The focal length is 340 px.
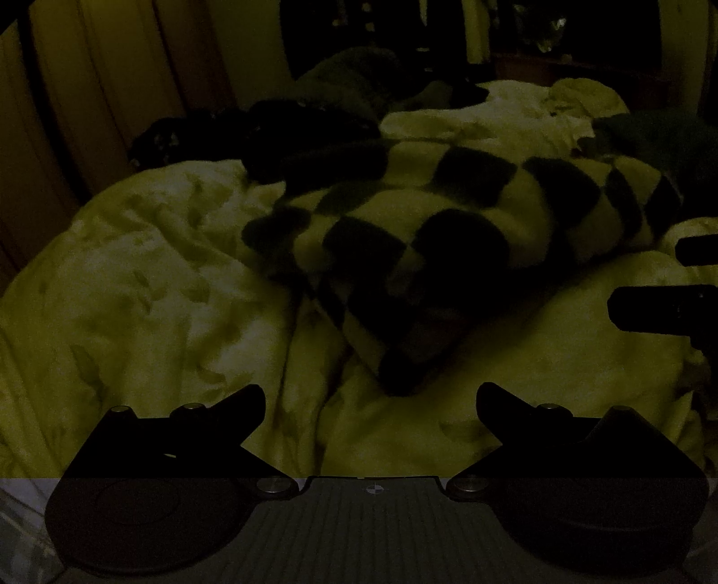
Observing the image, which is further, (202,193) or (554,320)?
(202,193)

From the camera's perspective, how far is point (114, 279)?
0.844ft

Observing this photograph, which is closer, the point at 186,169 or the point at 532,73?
the point at 186,169

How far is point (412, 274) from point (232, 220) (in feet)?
0.829

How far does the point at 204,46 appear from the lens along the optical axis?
4.529 feet

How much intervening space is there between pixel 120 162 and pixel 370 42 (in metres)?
1.503

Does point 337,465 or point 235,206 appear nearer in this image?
point 337,465

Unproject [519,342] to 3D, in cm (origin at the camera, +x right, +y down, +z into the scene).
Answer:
(9.9, 2.5, 20.9)

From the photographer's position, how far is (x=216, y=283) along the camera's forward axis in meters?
0.292

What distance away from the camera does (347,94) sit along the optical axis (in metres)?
0.613

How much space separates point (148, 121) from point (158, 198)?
1.317 metres

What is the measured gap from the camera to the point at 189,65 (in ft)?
4.088

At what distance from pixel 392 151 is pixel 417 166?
2.5cm

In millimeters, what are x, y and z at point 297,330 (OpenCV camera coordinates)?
(-63, 22, 281)

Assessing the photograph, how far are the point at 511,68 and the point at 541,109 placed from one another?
41.97 inches

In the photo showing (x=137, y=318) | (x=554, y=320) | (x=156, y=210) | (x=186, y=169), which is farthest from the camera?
(x=186, y=169)

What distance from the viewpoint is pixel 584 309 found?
0.673 ft

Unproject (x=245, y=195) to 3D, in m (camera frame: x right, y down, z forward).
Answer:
(-0.158, -0.137, 0.384)

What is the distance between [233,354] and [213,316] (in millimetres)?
41

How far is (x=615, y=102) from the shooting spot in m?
0.651

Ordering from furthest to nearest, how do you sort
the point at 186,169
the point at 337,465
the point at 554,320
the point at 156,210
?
the point at 186,169
the point at 156,210
the point at 554,320
the point at 337,465

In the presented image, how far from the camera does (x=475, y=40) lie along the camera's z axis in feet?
4.505

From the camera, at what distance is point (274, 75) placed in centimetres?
190.6
